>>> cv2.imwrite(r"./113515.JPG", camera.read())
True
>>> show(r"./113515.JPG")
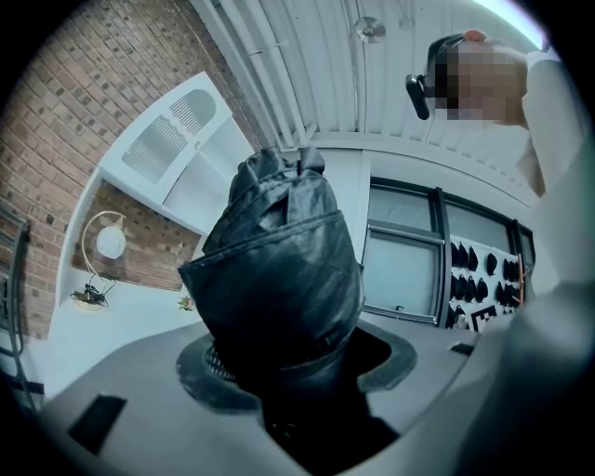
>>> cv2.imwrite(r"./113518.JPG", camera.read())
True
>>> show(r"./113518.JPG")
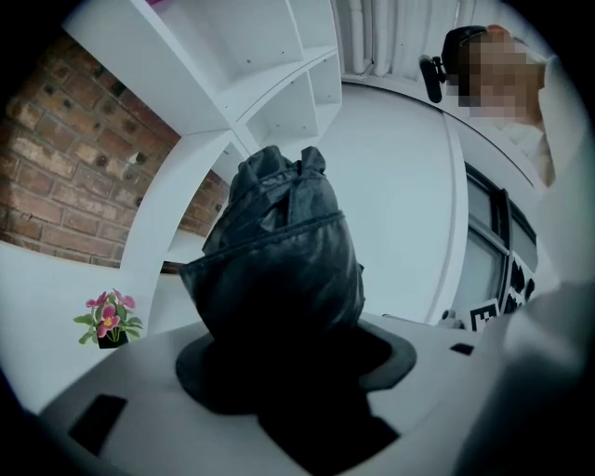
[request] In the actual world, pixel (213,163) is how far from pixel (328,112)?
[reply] 0.64 m
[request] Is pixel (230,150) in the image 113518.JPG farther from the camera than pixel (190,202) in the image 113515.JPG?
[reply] no
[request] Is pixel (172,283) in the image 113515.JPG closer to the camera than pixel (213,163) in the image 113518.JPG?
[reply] no
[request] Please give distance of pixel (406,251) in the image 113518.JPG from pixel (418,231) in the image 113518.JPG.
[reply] 0.11 m
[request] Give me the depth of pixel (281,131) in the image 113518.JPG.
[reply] 0.53 m
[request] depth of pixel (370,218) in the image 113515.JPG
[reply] 1.52 m
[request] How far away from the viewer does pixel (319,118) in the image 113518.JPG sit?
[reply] 0.52 m
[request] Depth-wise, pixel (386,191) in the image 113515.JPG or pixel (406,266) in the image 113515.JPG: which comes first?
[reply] pixel (406,266) in the image 113515.JPG
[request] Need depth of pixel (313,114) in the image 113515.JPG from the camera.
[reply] 1.31 m
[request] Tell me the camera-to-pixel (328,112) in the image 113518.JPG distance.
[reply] 0.52 m
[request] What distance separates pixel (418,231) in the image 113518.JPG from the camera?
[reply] 0.51 m
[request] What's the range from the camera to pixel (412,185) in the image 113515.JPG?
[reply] 1.38 m
